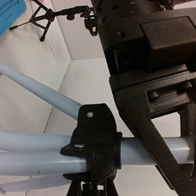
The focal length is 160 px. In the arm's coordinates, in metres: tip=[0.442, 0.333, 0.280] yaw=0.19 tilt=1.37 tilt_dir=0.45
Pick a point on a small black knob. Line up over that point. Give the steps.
Small black knob: pixel (93, 193)
Going straight down, the gripper lands at: (92, 185)
Offset right in the image ≈ -0.001 m
Offset up in the image ≈ -0.006 m
Image right, in the arm's axes = (cos(yaw), sin(yaw)) = (cos(0.19), sin(0.19)) = (0.982, 0.189)
Image up, in the arm's axes = (-sin(yaw), cos(yaw)) = (-0.189, 0.982)
Move = offset right · image right + offset up · image up = -0.001 · (0.982, 0.189) + (-0.006) · (-0.189, 0.982) = (0.000, -0.006) m
New position = tip + move = (0.442, 0.333) + (0.000, -0.006) = (0.442, 0.327) m
Distance to move = √(0.000² + (-0.006)²) = 0.006 m
Lined up before the move (within 0.02 m)? 0.006 < 0.02, so yes
